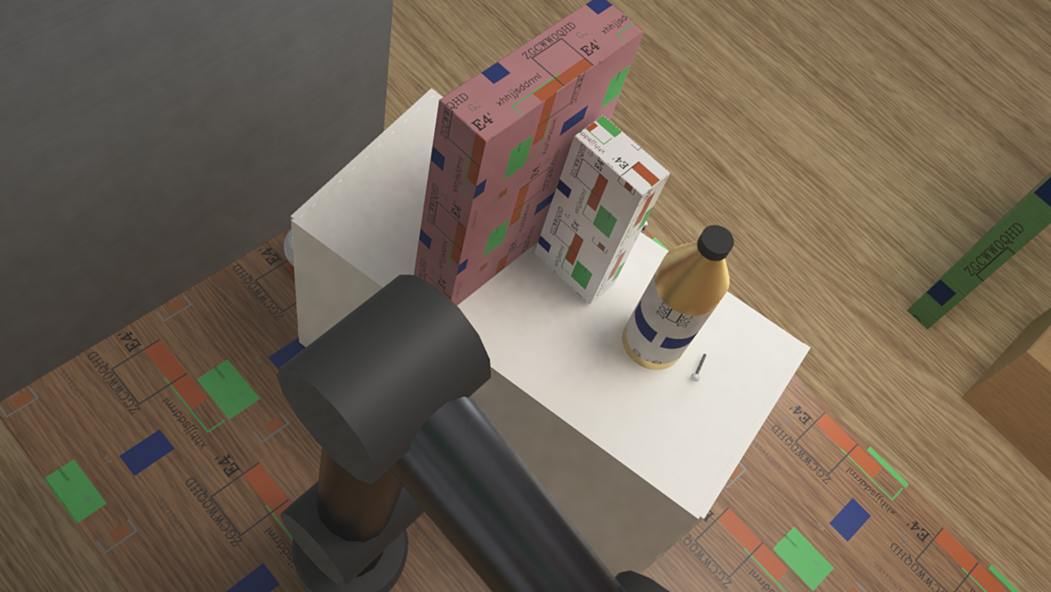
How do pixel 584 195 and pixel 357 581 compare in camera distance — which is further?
pixel 357 581

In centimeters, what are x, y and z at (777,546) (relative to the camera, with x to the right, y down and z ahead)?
(32.6, 32.4, 126.4)

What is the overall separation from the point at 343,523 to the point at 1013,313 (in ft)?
6.314

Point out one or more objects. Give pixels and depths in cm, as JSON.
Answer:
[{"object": "box", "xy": [599, 208], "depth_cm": 93.1}]

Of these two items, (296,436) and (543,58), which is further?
(296,436)

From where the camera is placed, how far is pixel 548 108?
817 millimetres

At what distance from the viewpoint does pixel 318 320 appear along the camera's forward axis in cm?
119.1

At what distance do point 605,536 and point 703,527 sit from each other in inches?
7.68

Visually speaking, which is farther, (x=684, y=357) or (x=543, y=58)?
(x=684, y=357)

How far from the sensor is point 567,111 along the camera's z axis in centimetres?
85.5

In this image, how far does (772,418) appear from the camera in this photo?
135.4 cm

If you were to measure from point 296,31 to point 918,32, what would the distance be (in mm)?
1902

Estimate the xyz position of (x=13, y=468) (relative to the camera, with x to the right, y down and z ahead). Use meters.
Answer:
(-0.916, 0.308, 1.745)

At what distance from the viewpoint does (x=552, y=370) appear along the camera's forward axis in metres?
1.003

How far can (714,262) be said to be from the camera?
0.875 m

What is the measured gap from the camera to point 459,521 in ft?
2.244

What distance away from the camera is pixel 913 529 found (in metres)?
1.309

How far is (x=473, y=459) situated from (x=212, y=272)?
4.556ft
